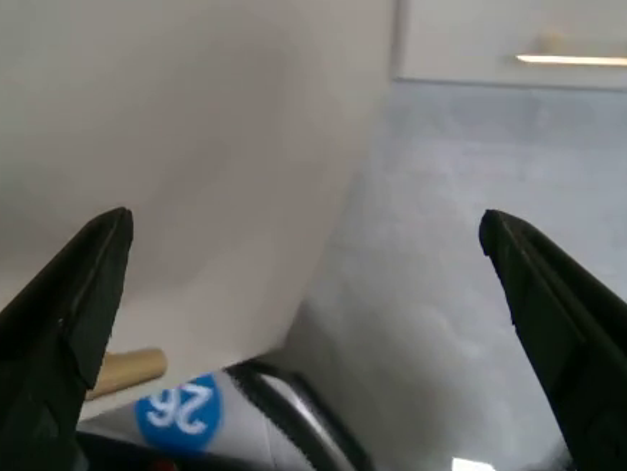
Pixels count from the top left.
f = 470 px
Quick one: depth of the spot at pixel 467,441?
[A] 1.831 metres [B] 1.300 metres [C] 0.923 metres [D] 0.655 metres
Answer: [D]
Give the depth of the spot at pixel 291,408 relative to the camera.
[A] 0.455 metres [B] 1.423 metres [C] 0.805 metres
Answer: [A]
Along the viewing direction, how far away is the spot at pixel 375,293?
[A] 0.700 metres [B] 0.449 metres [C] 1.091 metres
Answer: [A]
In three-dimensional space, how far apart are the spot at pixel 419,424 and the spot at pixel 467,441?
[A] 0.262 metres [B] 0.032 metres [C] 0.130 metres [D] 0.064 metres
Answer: [D]
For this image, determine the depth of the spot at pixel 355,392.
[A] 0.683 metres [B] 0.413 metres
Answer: [A]
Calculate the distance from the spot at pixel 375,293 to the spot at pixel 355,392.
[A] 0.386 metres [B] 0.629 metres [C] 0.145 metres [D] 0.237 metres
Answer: [C]
